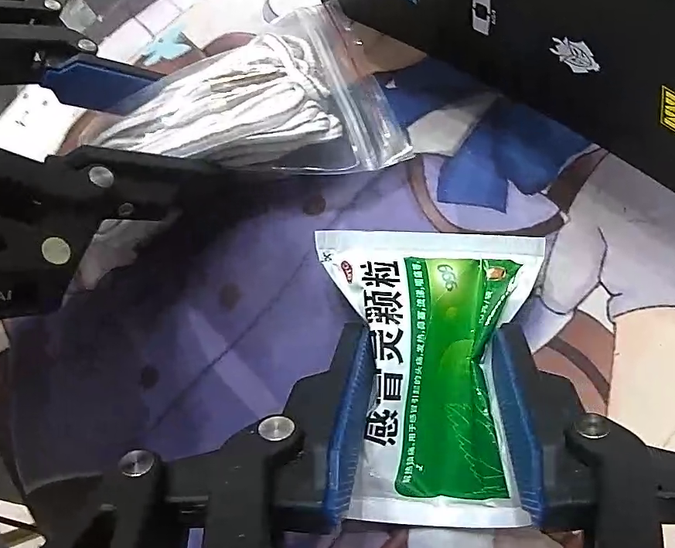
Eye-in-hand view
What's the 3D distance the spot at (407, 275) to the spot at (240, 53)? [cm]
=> roughly 9.2 centimetres
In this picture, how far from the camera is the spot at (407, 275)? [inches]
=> roughly 5.1 inches
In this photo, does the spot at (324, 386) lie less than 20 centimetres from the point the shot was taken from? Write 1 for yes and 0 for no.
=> 1
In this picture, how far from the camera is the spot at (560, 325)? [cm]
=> roughly 12.4 centimetres
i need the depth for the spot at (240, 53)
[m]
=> roughly 0.146 metres
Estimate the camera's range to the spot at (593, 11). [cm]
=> roughly 9.1 centimetres
